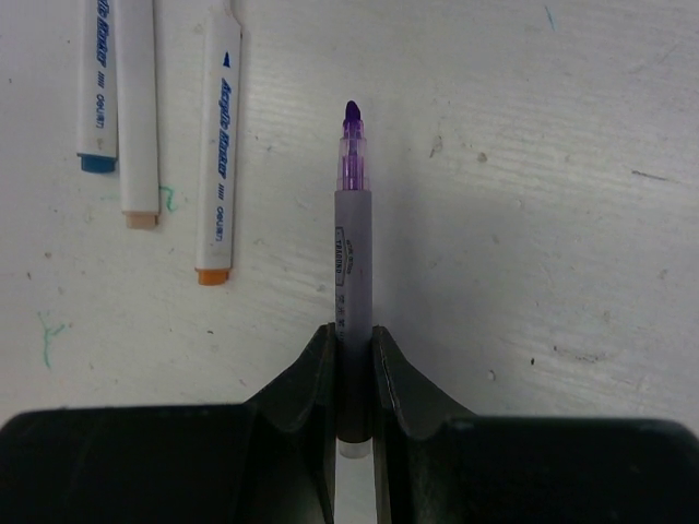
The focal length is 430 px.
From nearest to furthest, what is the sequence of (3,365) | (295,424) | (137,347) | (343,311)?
(295,424) < (343,311) < (137,347) < (3,365)

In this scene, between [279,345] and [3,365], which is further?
[3,365]

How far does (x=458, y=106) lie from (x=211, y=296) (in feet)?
0.37

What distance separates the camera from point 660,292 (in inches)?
5.05

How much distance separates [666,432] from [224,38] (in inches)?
6.35

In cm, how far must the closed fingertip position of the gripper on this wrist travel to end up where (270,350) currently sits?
3.8

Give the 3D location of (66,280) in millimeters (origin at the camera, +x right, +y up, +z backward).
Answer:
(-127, -5, -185)

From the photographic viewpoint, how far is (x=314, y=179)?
0.495ft

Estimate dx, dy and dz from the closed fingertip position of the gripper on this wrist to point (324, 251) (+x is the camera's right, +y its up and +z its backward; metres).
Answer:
(-0.010, 0.024, -0.004)

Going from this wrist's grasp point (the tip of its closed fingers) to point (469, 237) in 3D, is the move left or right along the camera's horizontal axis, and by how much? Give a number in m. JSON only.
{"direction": "right", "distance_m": 0.038}

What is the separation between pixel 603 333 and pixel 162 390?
0.17 m

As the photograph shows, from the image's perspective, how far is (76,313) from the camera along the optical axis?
0.609 ft

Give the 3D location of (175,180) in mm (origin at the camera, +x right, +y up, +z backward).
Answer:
(-71, 34, -165)

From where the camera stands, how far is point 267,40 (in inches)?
5.84

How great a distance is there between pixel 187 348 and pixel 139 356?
0.081 feet

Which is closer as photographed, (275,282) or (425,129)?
(425,129)

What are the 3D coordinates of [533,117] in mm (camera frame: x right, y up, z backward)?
(54, 46, -131)

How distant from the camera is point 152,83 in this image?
159 mm

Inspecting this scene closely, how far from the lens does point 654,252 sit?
0.418 feet

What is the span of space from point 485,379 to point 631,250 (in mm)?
61

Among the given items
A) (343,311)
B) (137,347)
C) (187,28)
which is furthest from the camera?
(137,347)

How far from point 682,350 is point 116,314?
20.7 cm

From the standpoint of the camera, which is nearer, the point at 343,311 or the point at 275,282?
the point at 343,311

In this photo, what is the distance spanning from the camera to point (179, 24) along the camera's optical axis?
0.15 m

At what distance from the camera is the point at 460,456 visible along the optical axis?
0.04m

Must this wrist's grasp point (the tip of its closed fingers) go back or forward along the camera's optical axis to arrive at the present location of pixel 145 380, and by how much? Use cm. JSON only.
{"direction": "forward", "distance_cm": 3.2}

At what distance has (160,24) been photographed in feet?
0.52
